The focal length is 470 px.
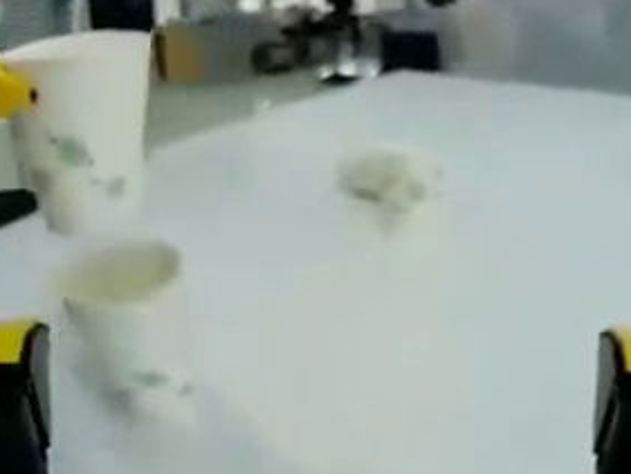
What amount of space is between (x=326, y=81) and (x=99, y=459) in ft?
16.67

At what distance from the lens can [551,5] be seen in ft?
3.15

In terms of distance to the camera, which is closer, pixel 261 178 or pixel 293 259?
pixel 293 259

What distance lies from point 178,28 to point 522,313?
5.46m

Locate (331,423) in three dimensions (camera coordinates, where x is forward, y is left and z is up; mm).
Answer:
(267, -9, -111)

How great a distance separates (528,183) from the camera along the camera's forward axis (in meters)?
0.54

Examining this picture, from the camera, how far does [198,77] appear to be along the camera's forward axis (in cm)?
519.7

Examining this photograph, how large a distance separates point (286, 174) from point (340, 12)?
493.4 cm

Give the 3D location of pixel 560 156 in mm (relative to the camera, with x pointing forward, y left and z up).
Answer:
(605, -346, 99)

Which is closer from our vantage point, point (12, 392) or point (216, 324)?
point (12, 392)

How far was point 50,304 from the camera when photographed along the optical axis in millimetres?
372

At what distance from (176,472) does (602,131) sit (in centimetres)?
77.0

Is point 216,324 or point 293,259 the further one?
point 293,259

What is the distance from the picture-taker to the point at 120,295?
0.26m

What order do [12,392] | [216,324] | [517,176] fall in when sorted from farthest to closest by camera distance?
[517,176]
[216,324]
[12,392]

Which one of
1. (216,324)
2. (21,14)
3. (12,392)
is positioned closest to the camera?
(12,392)

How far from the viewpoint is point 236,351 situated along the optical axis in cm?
32.7

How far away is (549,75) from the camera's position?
3.343ft

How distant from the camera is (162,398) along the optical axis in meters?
0.26

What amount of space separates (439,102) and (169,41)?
4.88m

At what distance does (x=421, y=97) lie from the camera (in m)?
0.98

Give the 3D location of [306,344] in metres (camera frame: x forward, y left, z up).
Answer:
(0.331, 0.006, -0.077)

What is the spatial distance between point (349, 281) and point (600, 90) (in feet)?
3.00
